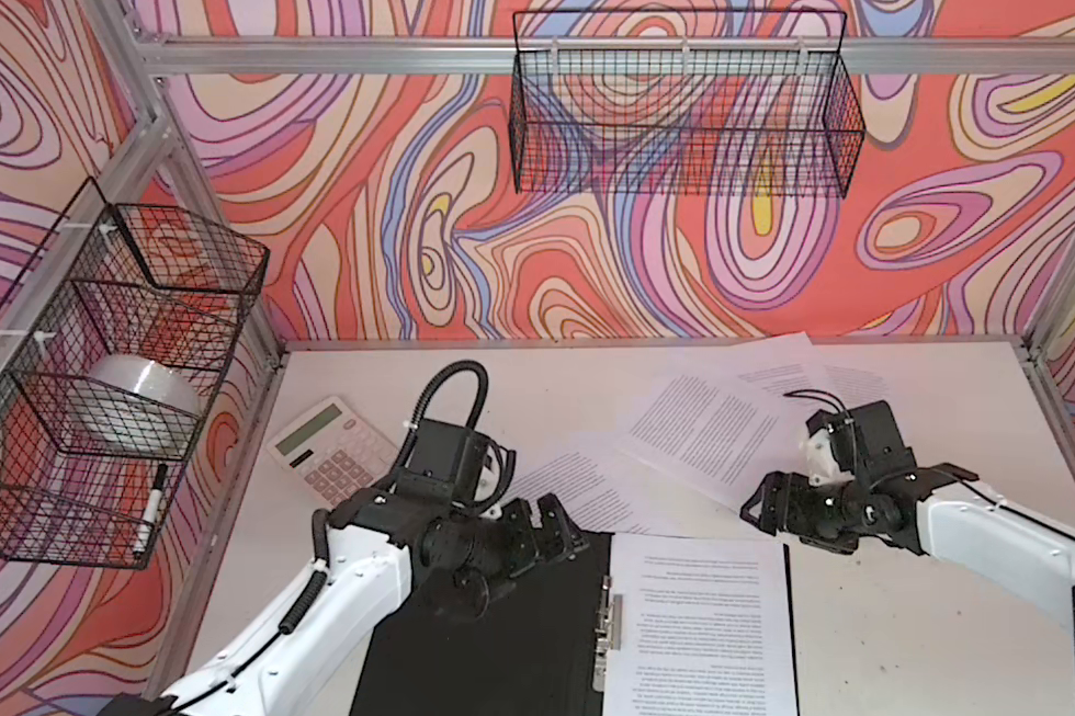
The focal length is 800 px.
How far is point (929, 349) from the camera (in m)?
1.264
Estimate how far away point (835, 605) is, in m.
0.957
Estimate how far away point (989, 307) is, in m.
1.259
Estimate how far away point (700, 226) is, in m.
1.132
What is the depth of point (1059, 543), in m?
0.562
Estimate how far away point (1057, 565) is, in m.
0.540
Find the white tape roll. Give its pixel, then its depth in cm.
(166, 383), 75.1 cm
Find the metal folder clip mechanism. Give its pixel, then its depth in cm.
(611, 629), 92.1 cm
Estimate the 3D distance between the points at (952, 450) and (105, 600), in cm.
106.2
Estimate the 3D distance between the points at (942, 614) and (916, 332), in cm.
50.9
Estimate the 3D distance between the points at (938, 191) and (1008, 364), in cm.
31.5
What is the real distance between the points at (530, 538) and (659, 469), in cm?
37.2
